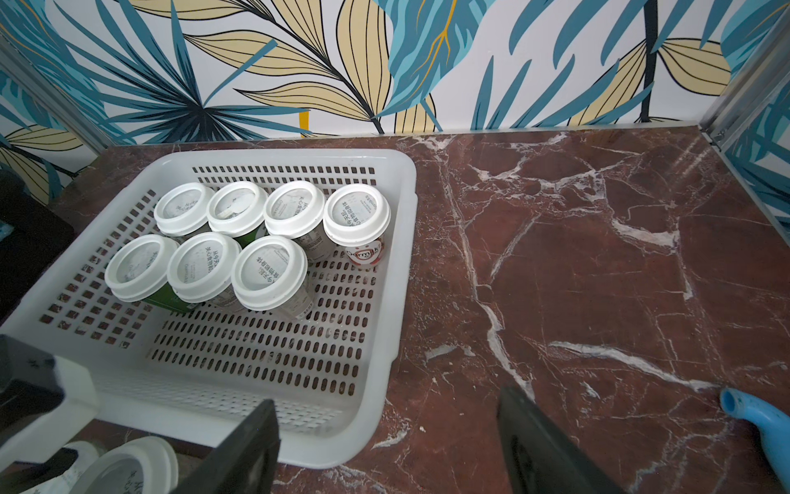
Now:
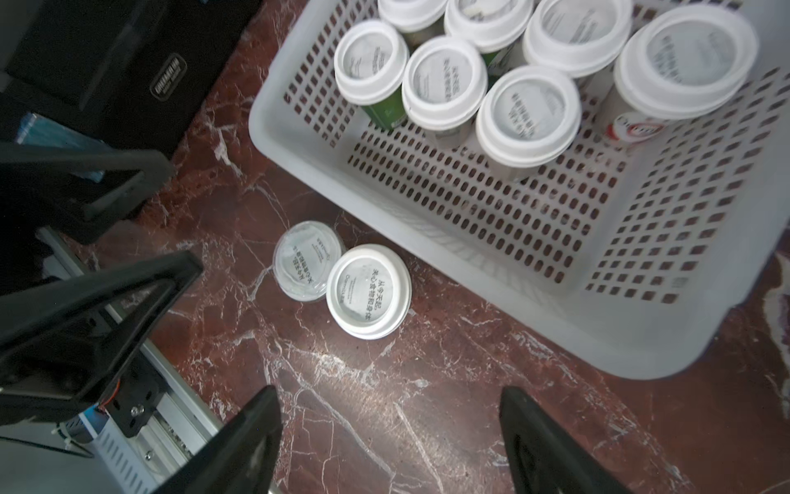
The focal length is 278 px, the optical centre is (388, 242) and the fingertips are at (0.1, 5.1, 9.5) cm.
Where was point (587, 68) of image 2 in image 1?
[302, 230]
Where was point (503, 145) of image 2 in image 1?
[255, 295]
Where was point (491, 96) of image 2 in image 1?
[236, 263]
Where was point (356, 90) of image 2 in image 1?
[127, 290]
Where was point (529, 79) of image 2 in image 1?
[265, 246]
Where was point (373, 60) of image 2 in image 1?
[149, 262]
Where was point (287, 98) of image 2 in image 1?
[47, 318]
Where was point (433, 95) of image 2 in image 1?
[198, 275]
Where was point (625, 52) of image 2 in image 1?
[323, 216]
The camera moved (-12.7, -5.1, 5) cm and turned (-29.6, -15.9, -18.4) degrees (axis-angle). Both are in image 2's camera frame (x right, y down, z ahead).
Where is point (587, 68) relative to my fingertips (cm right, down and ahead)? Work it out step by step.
Match in image 1: (302, 230)
Lens distortion: small
With the camera's turn undone = (302, 230) rotated by (29.6, 15.9, 18.4) degrees = (409, 54)
Parallax in x = 409 − 587 = -178 px
Pixels from centre = 409 − 388 = 21 px
Depth = (focal length × move right − pixels from centre × move ahead) ÷ parallax = (278 × (-12.7) − 21 × 5) ÷ (-178) = (-3530.6 − 105) ÷ (-178) = -3635.6 ÷ (-178) = 20.4 cm
Right of the camera ≈ 14.7 cm
Down from the camera ≈ -11.9 cm
Offset = (right, down, depth) − fingertips = (14.7, -11.9, 20.4) − (0.1, 5.1, 9.5) = (14.6, -17.0, 10.9) cm
Would closing now pinch that exact spot? no
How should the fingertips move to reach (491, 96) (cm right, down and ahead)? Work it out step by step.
Match in image 1: (236, 263)
Lens distortion: small
With the camera's turn undone = (236, 263) rotated by (29.6, 15.9, 18.4) degrees = (337, 77)
Parallax in x = 337 − 491 = -154 px
Pixels from centre = 337 − 388 = -51 px
Depth = (focal length × move right − pixels from centre × move ahead) ÷ parallax = (278 × (-12.7) − (-51) × 5) ÷ (-154) = (-3530.6 − (-255)) ÷ (-154) = -3275.6 ÷ (-154) = 21.3 cm
Right of the camera ≈ 8.0 cm
Down from the camera ≈ -10.5 cm
Offset = (right, down, depth) − fingertips = (8.0, -10.5, 21.3) − (0.1, 5.1, 9.5) = (7.9, -15.6, 11.8) cm
Would closing now pinch that exact spot? no
